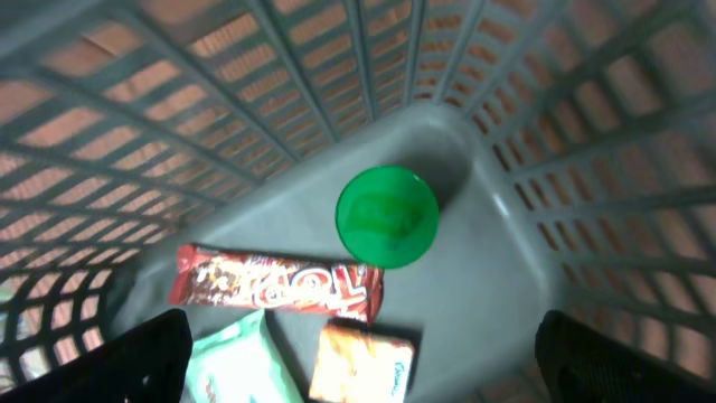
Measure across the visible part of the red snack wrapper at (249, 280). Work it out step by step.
Physical size: about 17.4 cm
Endpoints: (179, 273), (381, 293)
Size in the image = sqrt((381 - 179)^2 + (293 - 273)^2) = 203 px
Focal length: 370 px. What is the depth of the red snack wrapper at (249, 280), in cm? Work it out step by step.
Distance from the camera = focal length * physical size / size in the image = 370 * 17.4 / 203 = 31.7 cm
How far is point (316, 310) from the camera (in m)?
0.295
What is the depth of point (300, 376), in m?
0.307
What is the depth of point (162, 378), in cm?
8.6
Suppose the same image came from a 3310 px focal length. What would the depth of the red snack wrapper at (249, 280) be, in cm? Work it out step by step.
Distance from the camera = focal length * physical size / size in the image = 3310 * 17.4 / 203 = 283.7 cm
